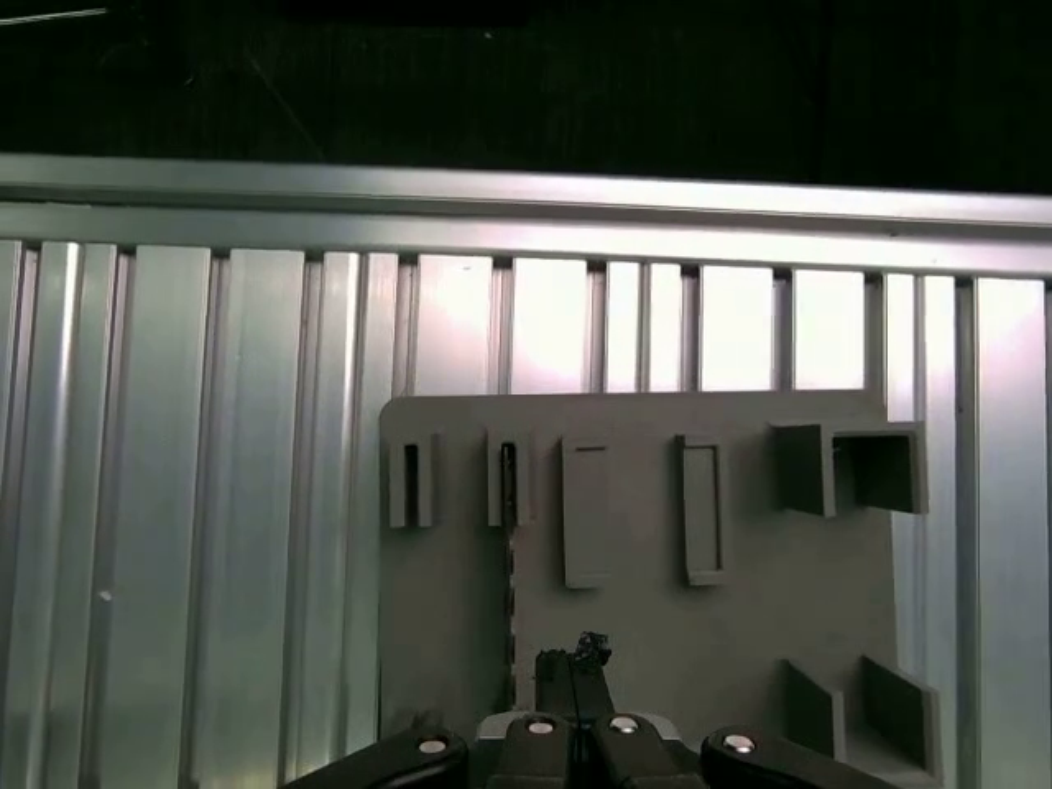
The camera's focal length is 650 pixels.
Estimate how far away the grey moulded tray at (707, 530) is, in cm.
26.3
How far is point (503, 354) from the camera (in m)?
0.273
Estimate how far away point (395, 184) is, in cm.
27.2
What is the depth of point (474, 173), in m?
0.274
